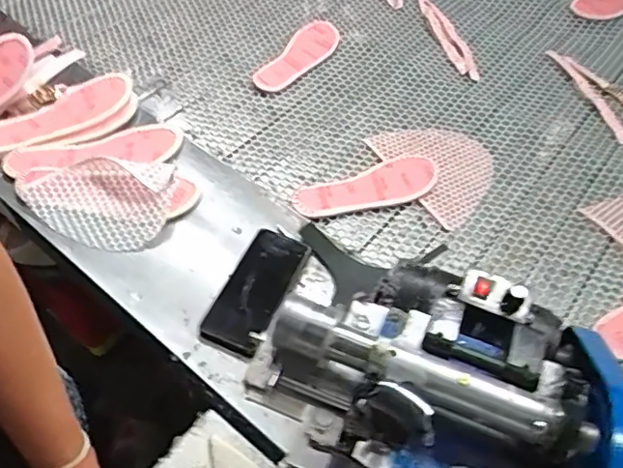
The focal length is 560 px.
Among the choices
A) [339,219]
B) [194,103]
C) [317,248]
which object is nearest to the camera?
[317,248]

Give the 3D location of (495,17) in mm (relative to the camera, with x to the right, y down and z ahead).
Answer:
(378, -445, 1143)

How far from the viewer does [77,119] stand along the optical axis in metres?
0.873

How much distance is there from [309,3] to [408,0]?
20.5 centimetres

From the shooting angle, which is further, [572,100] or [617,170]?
[572,100]

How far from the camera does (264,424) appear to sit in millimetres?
591

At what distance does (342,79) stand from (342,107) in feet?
0.269

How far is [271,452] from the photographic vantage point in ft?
1.905

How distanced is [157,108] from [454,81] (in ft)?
1.700

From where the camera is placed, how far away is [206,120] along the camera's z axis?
90.6 centimetres

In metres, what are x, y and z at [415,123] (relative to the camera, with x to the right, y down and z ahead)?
(0.176, -0.186, 0.935)

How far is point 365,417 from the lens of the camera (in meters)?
0.384

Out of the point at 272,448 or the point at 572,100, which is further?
the point at 572,100

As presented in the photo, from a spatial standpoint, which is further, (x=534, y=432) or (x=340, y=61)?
(x=340, y=61)

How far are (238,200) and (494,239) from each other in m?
0.366

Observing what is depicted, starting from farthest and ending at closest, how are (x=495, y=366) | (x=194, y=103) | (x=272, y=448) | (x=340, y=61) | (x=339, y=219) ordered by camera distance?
(x=340, y=61) → (x=194, y=103) → (x=339, y=219) → (x=272, y=448) → (x=495, y=366)

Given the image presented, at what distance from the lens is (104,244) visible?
2.379 feet

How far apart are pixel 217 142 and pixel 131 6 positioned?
0.471 meters

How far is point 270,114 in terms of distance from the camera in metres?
0.921

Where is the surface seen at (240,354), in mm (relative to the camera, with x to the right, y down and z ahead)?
(-82, 138, 637)

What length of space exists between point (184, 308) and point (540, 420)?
430 millimetres

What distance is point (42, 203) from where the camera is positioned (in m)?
0.746

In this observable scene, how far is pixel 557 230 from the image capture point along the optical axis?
31.67 inches
